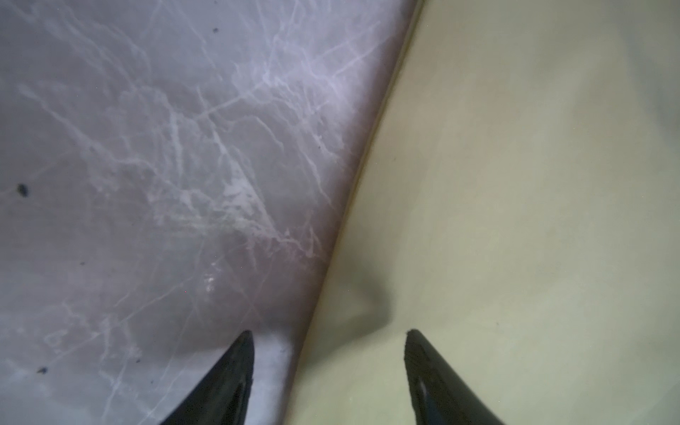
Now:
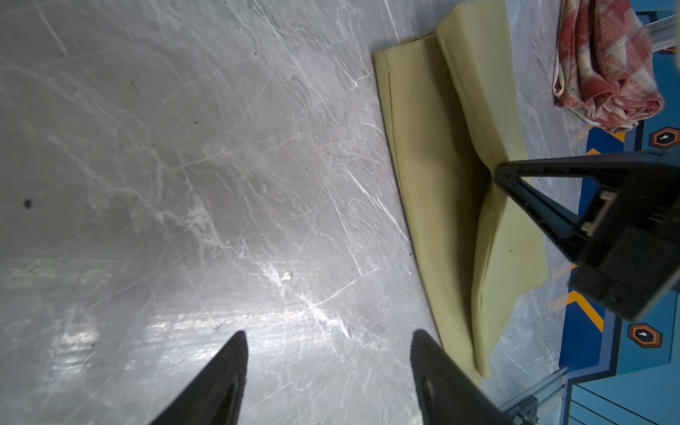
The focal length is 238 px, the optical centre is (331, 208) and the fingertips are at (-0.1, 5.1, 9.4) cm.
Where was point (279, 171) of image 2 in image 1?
[367, 106]
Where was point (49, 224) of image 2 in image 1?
[54, 215]
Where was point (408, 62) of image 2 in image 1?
out of view
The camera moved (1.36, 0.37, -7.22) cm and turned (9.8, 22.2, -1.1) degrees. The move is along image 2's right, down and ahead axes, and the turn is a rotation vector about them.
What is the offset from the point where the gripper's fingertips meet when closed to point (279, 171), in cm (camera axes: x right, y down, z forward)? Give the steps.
In image 1: (367, 106)
Lens distortion: small
Corrected for the turn = (367, 106) rotated by (-9.8, -22.2, 1.1) degrees = (275, 150)
Disparity in y = 150 - 171 = -21 px
Pixels from centre = 150 - 208 = -58 px
Depth = (focal length * move down - pixels from centre * move ahead) / disparity = (238 * 0.37 - (-58) * (-7.22)) / (-21) = (88.06 - 418.76) / (-21) = -330.7 / (-21) = 15.7 cm
Right of the camera: about -3.4 cm
Down from the camera: about -2.3 cm
From the fingertips = (right, down, depth) - fingertips = (-3.4, -2.3, 15.7) - (-0.1, 5.1, 9.4) = (-3.3, -7.4, 6.3) cm
Between the fingers? no
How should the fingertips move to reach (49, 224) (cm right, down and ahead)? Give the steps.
In image 1: (54, 215)
Lens distortion: small
Corrected for the turn = (54, 215) rotated by (-9.8, -22.2, 1.1) degrees = (-404, 275)
Disparity in x = -404 - 49 = -453 px
Pixels from centre = -404 - 331 = -735 px
Depth = (focal length * move right - pixels from centre * move ahead) / disparity = (238 * 1.36 - (-735) * (-7.22)) / (-453) = (323.68 - 5306.7) / (-453) = -4983.02 / (-453) = 11.0 cm
Right of the camera = (x - centre x) * depth / focal length = (49 - 331) * 11.0 / 238 = -13.0 cm
Down from the camera = (y - centre y) * depth / focal length = (224 - 208) * 11.0 / 238 = 0.7 cm
From the fingertips = (right, down, depth) - fingertips = (-13.0, 0.7, 11.0) - (-0.1, 5.1, 9.4) = (-12.9, -4.4, 1.6) cm
Between the fingers? no
